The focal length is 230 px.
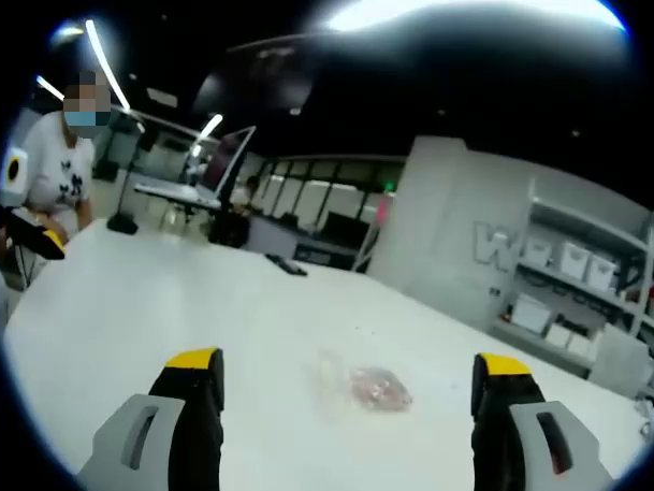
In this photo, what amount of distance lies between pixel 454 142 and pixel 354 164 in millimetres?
2217

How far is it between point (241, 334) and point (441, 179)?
2.91 m

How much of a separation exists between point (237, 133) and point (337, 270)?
73.1 centimetres

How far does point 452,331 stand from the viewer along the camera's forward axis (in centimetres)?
63.5

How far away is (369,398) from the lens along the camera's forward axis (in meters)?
0.23

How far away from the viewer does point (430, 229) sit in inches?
100.22

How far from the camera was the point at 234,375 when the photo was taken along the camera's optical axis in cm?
20.1

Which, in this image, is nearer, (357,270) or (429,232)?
(429,232)

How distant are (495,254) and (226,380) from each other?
268.5 centimetres

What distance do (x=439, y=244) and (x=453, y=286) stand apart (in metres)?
0.53

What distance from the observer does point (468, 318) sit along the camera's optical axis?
208.0cm

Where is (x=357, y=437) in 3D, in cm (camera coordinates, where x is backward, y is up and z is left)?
(-16.2, -18.7, -2.5)

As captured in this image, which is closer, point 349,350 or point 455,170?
point 349,350

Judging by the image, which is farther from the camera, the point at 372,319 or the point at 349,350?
the point at 372,319

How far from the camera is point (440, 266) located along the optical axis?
2.43 metres

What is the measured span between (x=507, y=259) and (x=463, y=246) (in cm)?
56.3

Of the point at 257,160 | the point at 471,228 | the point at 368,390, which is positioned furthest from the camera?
the point at 257,160

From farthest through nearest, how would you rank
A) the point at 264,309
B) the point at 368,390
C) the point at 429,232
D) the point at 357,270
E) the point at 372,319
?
the point at 357,270 > the point at 429,232 > the point at 372,319 > the point at 264,309 > the point at 368,390

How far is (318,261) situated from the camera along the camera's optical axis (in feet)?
8.48

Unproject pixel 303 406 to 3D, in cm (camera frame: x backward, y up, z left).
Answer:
(-19.2, -16.5, 2.7)

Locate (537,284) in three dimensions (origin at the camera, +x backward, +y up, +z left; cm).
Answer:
(-160.2, -39.7, -219.8)

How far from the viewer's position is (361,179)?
419.5cm

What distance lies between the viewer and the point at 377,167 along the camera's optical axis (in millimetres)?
3993
